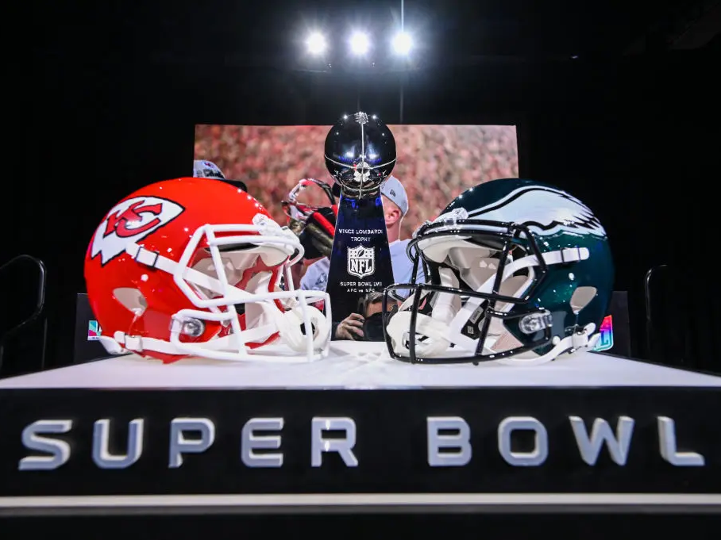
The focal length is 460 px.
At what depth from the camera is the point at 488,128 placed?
3.59 meters

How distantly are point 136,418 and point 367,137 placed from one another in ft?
7.26

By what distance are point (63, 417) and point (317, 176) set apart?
301 cm

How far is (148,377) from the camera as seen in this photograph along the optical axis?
35.4 inches

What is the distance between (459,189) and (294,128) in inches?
53.7

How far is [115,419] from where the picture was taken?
2.29 ft

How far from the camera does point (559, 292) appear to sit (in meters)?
1.22

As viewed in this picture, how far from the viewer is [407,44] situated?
3301 millimetres

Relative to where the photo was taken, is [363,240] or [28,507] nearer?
[28,507]

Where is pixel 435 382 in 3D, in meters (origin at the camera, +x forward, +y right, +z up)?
(0.80, 0.13, -0.19)

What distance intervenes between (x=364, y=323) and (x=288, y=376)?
160cm

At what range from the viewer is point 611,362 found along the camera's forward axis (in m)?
1.22

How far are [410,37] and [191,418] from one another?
3231mm

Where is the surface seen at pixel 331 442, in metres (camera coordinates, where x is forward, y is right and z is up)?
(0.68, -0.04, -0.26)

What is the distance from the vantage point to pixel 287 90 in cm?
358

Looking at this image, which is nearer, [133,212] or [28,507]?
[28,507]

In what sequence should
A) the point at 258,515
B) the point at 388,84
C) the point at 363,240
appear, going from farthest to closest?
1. the point at 388,84
2. the point at 363,240
3. the point at 258,515

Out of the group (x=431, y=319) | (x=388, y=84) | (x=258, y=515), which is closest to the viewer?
(x=258, y=515)

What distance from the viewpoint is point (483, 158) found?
11.7ft

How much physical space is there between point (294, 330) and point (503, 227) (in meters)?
0.64

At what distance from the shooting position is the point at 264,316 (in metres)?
1.44

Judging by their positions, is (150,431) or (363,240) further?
(363,240)

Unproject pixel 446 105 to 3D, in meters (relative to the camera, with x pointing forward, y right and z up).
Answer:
(3.61, 0.68, 1.29)
